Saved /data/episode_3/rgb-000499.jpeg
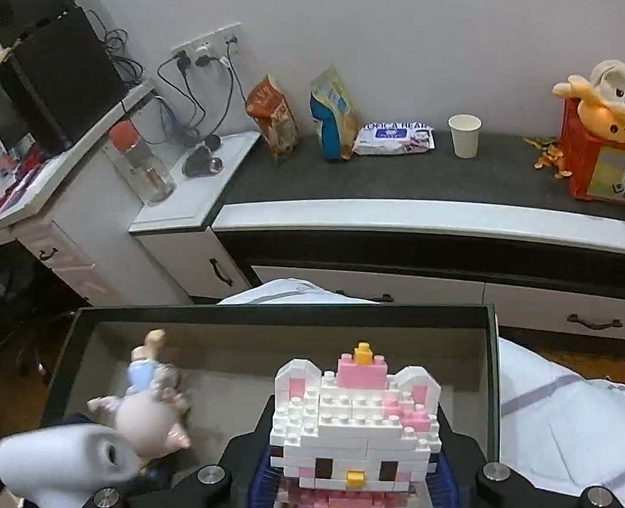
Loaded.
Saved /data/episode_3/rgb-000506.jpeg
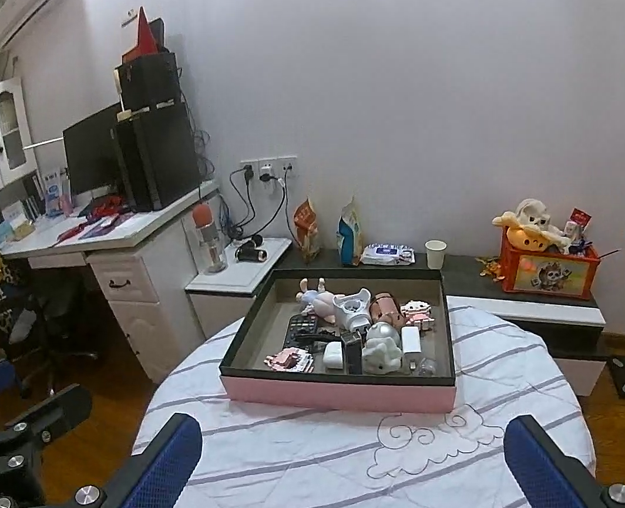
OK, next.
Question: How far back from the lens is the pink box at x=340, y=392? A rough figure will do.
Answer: I'd say 38 centimetres.

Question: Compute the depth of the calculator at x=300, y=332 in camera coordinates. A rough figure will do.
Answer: Depth: 51 centimetres.

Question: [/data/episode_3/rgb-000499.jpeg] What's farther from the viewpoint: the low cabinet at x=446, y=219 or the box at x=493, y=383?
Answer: Looks like the low cabinet.

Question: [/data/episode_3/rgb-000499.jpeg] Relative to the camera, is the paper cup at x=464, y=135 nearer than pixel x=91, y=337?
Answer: No

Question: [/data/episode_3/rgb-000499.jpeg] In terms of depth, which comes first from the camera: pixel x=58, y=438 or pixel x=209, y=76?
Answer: Pixel x=58, y=438 is closer to the camera.

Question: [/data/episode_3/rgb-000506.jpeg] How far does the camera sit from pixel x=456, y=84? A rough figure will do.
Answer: Approximately 105 centimetres.

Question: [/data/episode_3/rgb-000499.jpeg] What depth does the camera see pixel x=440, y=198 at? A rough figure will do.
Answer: Estimated at 71 centimetres.

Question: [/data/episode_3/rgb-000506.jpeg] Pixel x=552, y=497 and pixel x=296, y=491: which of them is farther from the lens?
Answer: My answer is pixel x=296, y=491.

